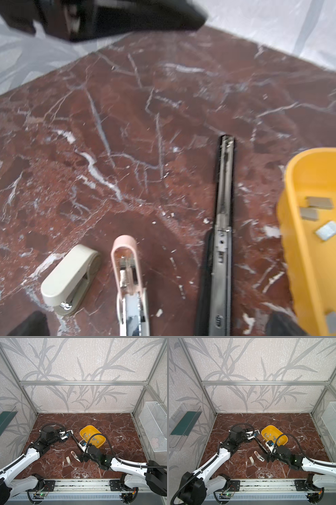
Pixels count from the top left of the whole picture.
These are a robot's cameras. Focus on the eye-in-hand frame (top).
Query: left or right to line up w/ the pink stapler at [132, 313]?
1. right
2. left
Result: 2.
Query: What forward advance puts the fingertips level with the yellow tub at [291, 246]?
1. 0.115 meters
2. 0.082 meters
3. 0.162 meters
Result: 1.
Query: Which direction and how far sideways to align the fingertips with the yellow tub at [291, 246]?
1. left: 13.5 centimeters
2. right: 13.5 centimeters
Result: 2.
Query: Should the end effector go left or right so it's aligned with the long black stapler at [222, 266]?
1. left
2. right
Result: 2.
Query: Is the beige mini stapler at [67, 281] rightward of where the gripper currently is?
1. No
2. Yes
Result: 1.
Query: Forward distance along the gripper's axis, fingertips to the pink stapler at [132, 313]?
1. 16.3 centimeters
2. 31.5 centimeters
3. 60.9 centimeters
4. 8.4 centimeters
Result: 4.
